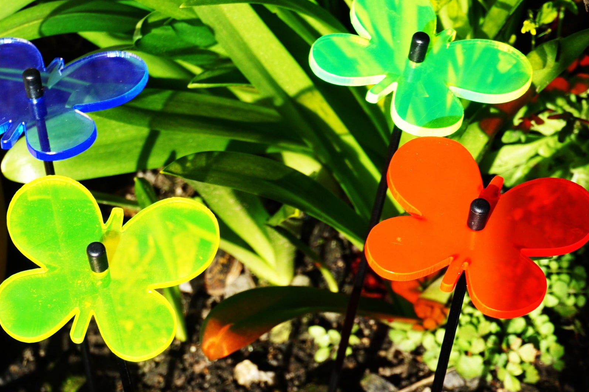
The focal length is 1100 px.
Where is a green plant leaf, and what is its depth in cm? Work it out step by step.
Pixel: (112, 152)
Edge pixels: (2, 165), (226, 137)
Span in the image = √((226 - 2)² + (165 - 137)²) = 226 px
Actual span ≈ 12.8 cm
Distance from the camera = focal length · actual span / span in the image = 1100 · 12.8 / 226 = 62.3 cm
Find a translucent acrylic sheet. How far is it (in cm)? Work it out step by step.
Pixel: (485, 249)
Edge pixels: (377, 224), (583, 245)
Span in the image = √((583 - 377)² + (245 - 224)²) = 207 px
Actual span ≈ 8.3 cm
Distance from the camera = focal length · actual span / span in the image = 1100 · 8.3 / 207 = 44.1 cm
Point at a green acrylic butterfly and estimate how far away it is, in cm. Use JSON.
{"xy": [111, 290], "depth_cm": 44.5}
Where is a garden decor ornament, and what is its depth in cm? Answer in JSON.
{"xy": [413, 90], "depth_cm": 45.6}
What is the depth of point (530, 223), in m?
0.444
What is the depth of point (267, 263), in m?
0.702
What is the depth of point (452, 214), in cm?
44.9
